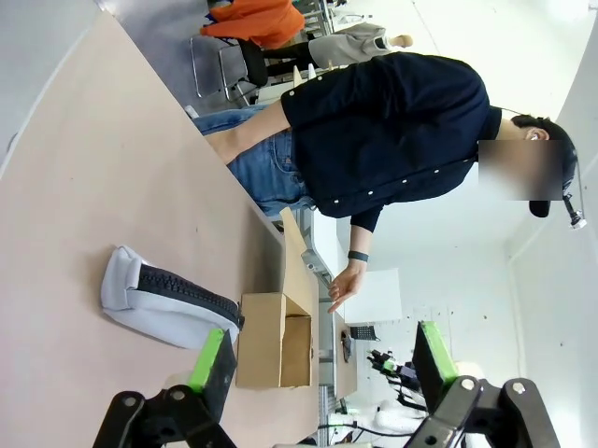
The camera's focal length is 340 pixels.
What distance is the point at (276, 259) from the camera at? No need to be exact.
34 in, roughly.
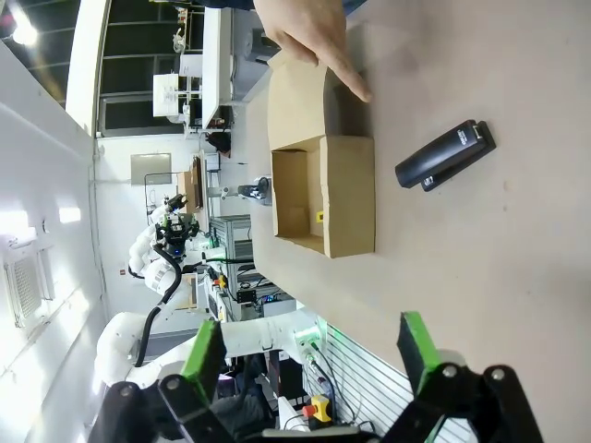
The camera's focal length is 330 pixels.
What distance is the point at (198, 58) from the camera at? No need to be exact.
174 in, roughly.
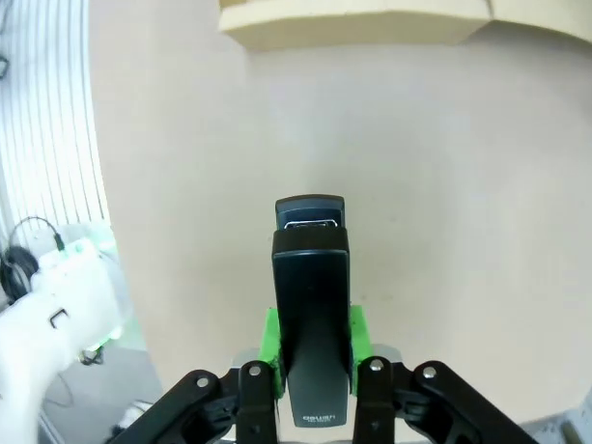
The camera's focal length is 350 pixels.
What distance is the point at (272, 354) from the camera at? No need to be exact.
4 in, roughly.
